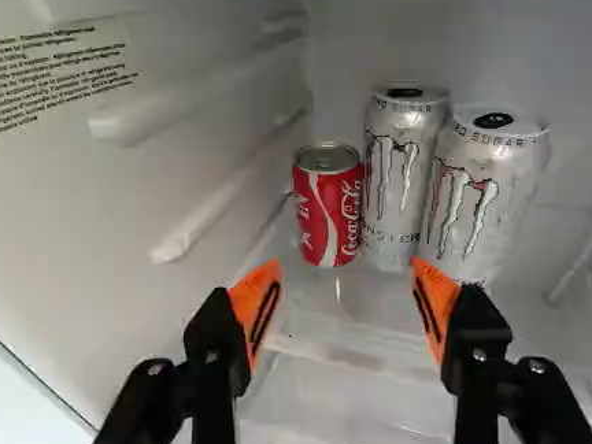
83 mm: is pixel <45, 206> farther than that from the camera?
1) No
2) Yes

2

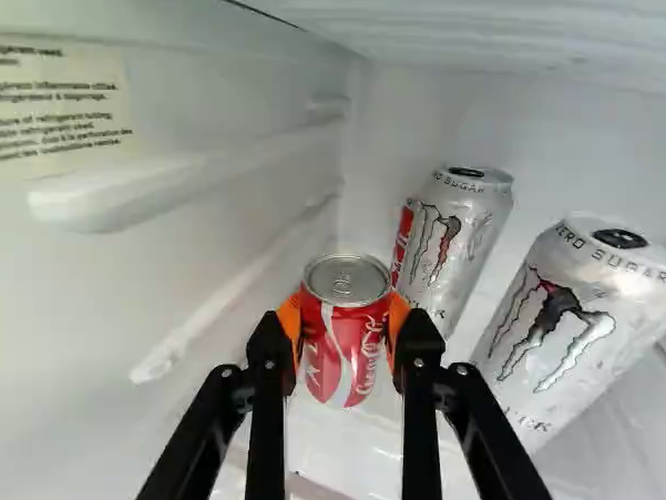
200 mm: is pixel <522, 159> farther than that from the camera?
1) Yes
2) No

1

